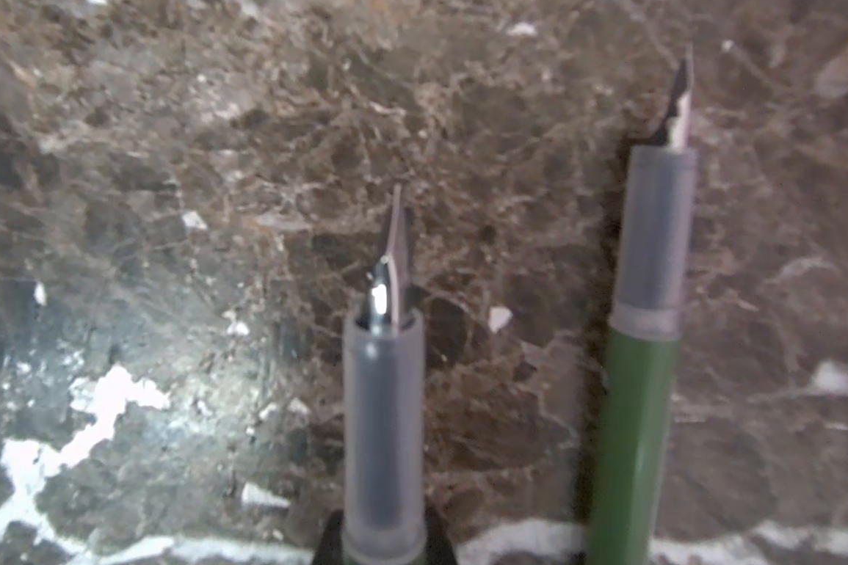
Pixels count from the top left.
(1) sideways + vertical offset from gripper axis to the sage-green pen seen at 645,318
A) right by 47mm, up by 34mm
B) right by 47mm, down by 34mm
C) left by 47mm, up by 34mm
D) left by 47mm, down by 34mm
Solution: A
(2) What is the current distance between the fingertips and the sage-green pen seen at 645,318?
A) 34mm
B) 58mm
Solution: B
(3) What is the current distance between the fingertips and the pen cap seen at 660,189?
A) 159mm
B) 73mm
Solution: B
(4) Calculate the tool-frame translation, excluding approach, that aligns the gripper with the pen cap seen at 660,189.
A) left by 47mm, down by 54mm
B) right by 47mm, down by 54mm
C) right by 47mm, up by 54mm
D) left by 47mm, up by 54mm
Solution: C
